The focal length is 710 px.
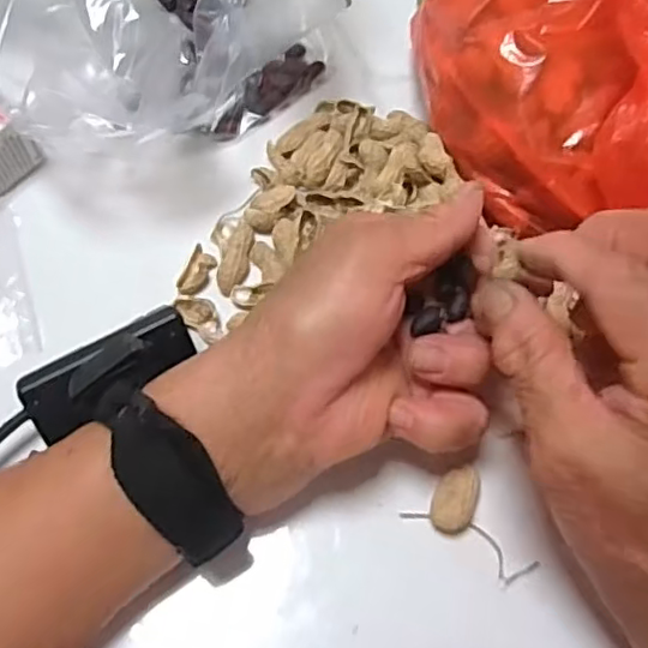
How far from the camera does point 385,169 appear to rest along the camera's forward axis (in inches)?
12.99

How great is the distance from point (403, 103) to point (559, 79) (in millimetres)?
99

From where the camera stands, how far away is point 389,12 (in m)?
0.41

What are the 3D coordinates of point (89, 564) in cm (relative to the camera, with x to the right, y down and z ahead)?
(-7.6, 7.5, 22.9)

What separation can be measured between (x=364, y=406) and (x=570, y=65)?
0.16 metres

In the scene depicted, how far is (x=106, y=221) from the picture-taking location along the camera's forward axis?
13.42 inches

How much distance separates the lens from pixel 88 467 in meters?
0.23

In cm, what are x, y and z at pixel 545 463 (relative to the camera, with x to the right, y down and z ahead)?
(6.1, 3.8, 22.2)

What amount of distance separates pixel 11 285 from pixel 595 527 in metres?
0.26

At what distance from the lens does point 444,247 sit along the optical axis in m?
0.25

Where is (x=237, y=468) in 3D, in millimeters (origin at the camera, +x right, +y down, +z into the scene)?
(-31, 46, 242)

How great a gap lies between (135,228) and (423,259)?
16.1cm

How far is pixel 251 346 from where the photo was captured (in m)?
0.24

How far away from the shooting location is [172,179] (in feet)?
1.16

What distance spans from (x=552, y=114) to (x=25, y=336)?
0.24m

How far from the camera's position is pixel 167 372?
0.811 feet

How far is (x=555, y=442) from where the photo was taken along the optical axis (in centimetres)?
21.8
